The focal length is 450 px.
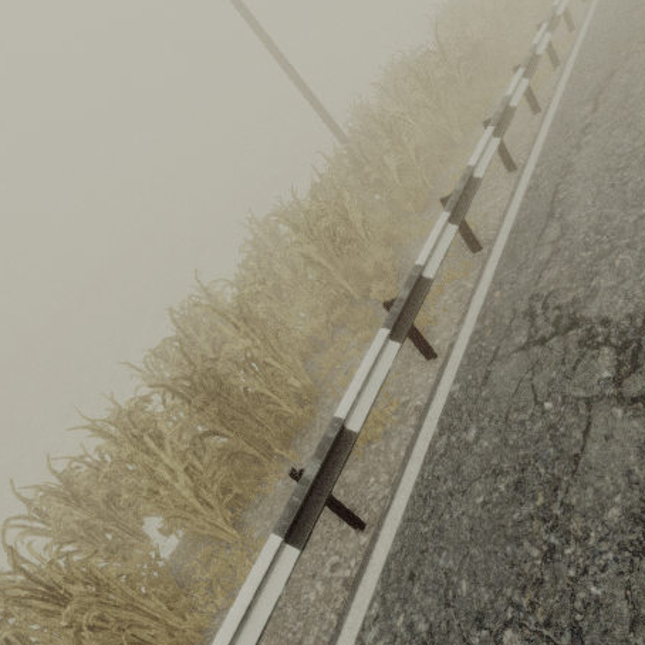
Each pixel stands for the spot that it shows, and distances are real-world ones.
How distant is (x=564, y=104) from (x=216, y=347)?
7.49m

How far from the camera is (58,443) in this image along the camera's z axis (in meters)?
17.1

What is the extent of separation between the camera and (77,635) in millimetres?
4066

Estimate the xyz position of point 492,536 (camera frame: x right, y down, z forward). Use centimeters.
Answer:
(114, 143, 294)

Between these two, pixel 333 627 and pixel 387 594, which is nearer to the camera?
pixel 387 594

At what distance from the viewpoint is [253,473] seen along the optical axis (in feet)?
18.5

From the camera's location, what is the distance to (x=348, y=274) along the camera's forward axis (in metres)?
7.44

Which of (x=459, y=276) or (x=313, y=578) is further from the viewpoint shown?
(x=459, y=276)

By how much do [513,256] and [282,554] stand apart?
401 cm

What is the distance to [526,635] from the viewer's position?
2.40 meters

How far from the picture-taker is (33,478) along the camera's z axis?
52.2ft

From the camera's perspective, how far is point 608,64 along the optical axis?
7.26 metres

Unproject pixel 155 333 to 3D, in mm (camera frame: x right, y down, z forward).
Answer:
(-7174, 487, 20127)

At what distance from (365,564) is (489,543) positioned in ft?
3.57

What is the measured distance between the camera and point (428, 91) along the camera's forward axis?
950cm

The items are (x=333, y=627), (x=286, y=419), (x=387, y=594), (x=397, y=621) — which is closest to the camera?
(x=397, y=621)

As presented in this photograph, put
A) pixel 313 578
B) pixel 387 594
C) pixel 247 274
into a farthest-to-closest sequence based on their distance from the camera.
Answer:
pixel 247 274
pixel 313 578
pixel 387 594

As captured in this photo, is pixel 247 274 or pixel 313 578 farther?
pixel 247 274

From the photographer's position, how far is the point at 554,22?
350 inches

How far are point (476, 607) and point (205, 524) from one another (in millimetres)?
2820

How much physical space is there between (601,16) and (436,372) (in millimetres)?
9434
